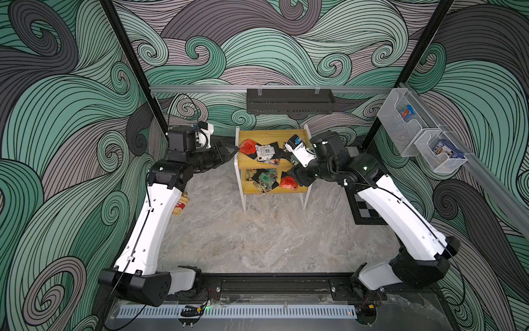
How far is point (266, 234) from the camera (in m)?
0.889
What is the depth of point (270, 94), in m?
0.981
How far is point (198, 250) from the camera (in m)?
0.843
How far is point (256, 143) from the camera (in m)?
0.782
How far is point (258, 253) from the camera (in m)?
0.834
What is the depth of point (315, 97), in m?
0.970
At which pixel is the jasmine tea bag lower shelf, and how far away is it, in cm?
(265, 180), 86.4 cm
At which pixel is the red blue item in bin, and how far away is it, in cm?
(405, 113), 85.3 cm
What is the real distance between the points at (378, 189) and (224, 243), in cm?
66.4
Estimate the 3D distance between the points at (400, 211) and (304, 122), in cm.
81.3
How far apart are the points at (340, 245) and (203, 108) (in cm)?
94.7
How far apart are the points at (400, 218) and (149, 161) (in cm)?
105.6
